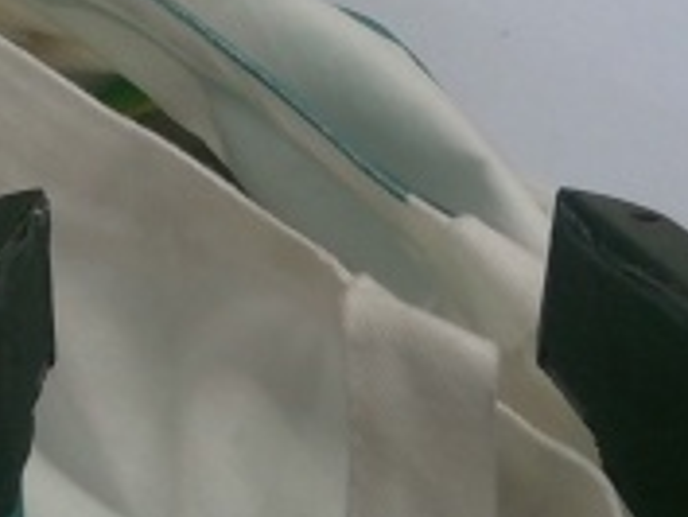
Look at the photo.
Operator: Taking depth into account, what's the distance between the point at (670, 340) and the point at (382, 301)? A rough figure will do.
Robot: I get 2 in.
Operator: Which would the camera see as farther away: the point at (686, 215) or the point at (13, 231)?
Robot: The point at (686, 215) is further away.
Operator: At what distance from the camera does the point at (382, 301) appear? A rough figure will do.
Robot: The depth is 5 in.
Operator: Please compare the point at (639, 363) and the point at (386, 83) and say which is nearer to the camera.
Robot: That's the point at (639, 363).
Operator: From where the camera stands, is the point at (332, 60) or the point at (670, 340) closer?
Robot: The point at (670, 340), by the look of it.
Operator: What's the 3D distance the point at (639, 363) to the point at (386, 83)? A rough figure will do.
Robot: approx 7 in
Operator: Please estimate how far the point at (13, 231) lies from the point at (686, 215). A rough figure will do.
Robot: 11 in
